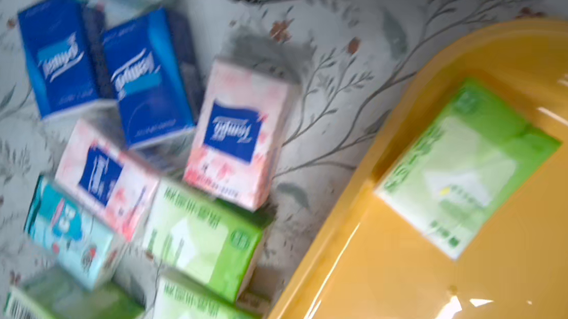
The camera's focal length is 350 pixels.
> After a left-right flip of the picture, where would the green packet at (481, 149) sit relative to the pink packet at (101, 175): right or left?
Left
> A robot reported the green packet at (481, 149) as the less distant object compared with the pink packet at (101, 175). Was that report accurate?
Yes
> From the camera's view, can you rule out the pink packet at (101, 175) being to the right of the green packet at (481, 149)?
Yes
